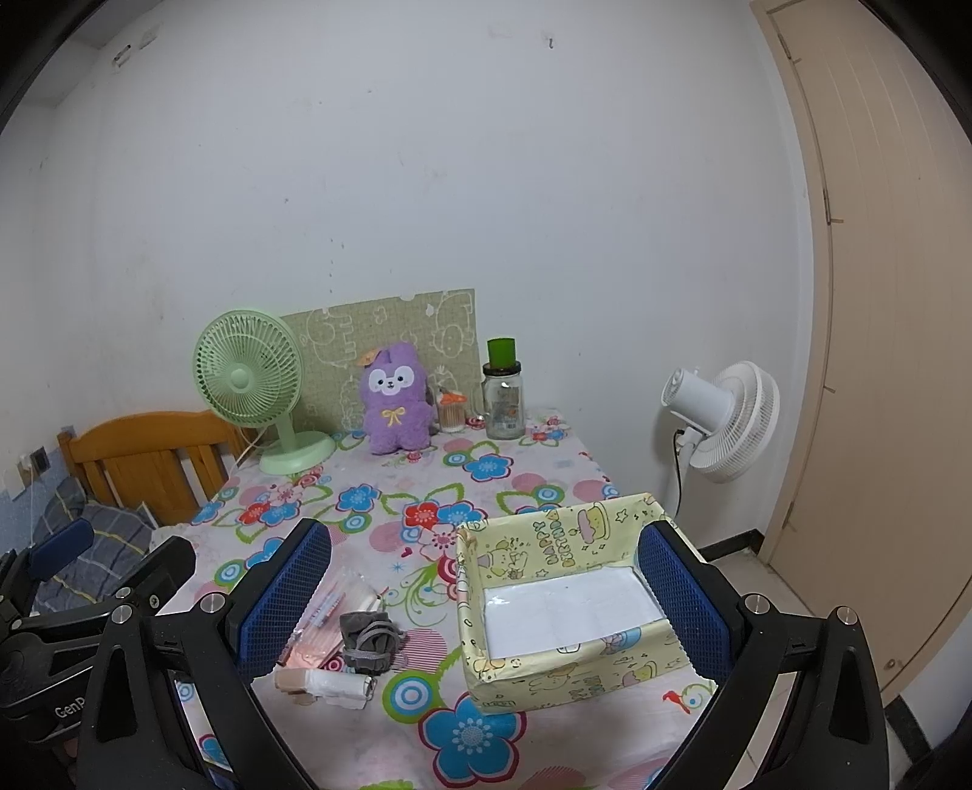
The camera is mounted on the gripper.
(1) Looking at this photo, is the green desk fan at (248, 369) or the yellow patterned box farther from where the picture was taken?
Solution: the green desk fan
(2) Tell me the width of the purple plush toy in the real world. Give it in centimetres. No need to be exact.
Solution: 12 cm
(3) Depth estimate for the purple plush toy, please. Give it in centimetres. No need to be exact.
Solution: 71 cm
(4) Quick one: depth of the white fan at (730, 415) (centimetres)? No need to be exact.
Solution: 68 cm
